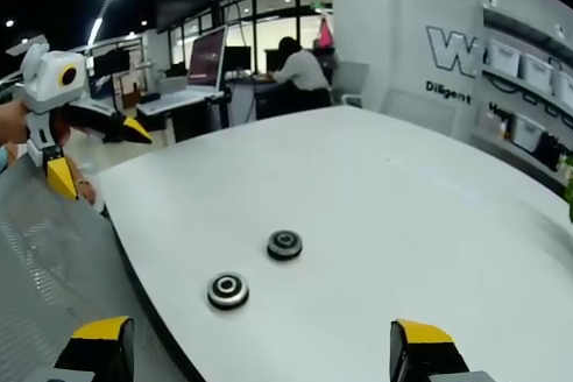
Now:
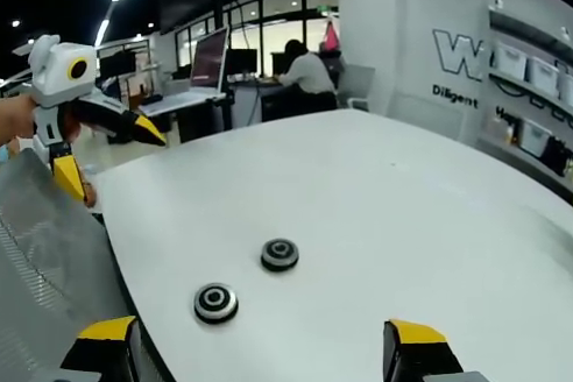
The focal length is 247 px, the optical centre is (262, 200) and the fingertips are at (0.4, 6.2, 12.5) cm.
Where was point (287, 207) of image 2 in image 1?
[287, 202]
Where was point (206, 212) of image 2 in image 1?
[210, 207]
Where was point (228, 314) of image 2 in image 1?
[240, 301]
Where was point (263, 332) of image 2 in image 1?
[272, 322]
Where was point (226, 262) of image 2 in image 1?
[234, 253]
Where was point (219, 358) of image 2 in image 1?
[232, 344]
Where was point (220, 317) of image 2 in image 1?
[233, 304]
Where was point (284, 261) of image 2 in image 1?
[289, 251]
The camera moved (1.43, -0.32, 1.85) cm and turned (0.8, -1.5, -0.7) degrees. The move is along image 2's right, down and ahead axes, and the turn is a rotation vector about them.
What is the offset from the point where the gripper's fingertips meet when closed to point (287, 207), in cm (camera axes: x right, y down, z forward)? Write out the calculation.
Same point in image 1: (287, 202)
Lens distortion: small
With the camera's turn undone = (287, 202) rotated by (-0.8, 1.5, 0.7) degrees = (294, 206)
Disparity in x = 294 - 287 = 7 px, too small to triangulate
Depth by eye ≈ 38.5 cm
Right of the camera = (x - centre x) * depth / focal length = (287 - 262) * 38.5 / 247 = 3.9 cm
Down from the camera = (y - centre y) * depth / focal length = (207 - 200) * 38.5 / 247 = 1.1 cm
Offset = (right, down, depth) - fingertips = (3.9, 1.1, 38.5) - (0.4, 6.2, 12.5) = (3.5, -5.1, 26.0) cm
Between the fingers? no
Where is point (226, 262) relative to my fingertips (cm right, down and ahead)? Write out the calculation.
Same point in image 1: (234, 253)
Lens distortion: small
With the camera's turn undone = (234, 253) rotated by (-0.8, 1.5, 0.7) degrees = (240, 256)
Disparity in x = 240 - 226 = 14 px
Pixels from centre = 240 - 262 = -22 px
Depth = (focal length * move right - pixels from centre * move ahead) / disparity = (247 * 1.43 - (-22) * 1.85) / 14 = (353.21 - (-40.7)) / 14 = 393.91 / 14 = 28.1 cm
Right of the camera ≈ -4.3 cm
Down from the camera ≈ 7.2 cm
Offset = (right, down, depth) - fingertips = (-4.3, 7.2, 28.1) - (0.4, 6.2, 12.5) = (-4.7, 1.0, 15.6) cm
Between the fingers? no
